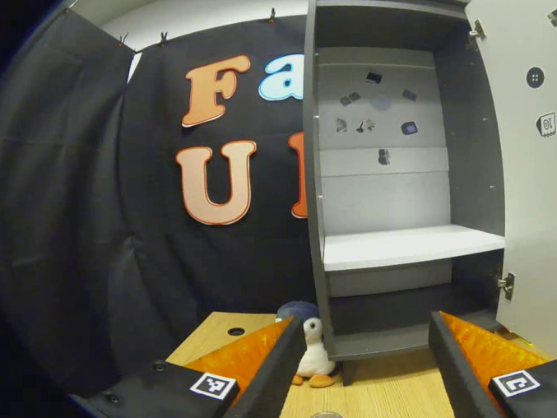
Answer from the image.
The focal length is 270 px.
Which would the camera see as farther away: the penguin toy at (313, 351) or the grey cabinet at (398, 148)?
Probably the grey cabinet.

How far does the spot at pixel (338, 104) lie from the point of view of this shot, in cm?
65.5 centimetres or so.

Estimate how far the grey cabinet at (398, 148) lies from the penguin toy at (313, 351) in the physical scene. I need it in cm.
Somewhere around 59.9 centimetres.

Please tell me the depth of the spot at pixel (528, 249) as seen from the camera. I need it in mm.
Somewhere near 275 millimetres.

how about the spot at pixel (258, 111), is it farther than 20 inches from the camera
Yes.

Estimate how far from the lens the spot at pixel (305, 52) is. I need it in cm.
The depth is 37.6 centimetres.

